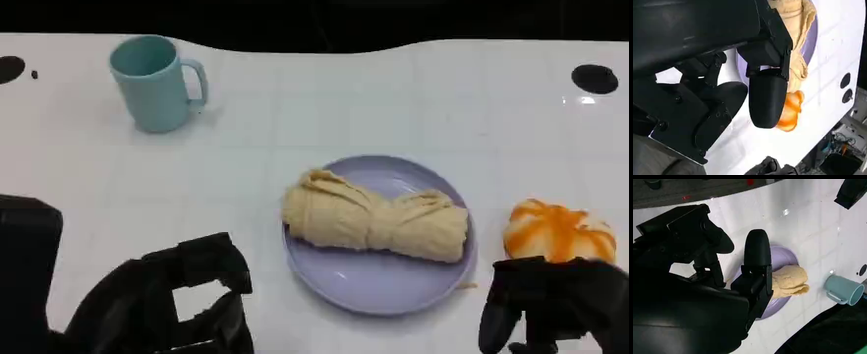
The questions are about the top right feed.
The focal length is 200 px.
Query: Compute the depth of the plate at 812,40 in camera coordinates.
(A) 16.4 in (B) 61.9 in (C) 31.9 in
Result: (A)
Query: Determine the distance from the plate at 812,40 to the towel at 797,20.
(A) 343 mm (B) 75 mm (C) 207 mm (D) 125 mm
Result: (D)
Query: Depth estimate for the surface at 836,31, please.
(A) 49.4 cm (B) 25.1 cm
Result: (A)
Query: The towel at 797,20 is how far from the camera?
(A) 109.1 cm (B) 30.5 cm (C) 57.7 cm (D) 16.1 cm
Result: (B)
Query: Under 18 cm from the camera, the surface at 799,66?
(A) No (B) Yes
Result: (A)
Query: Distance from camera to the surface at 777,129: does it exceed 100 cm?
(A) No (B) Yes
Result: (A)
